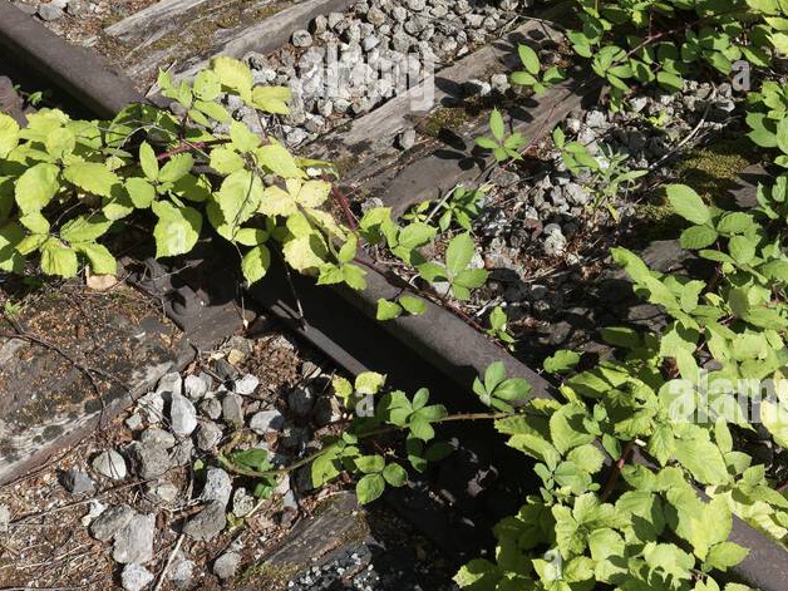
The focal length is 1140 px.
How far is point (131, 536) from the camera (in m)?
2.721
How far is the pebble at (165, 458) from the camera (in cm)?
291.6
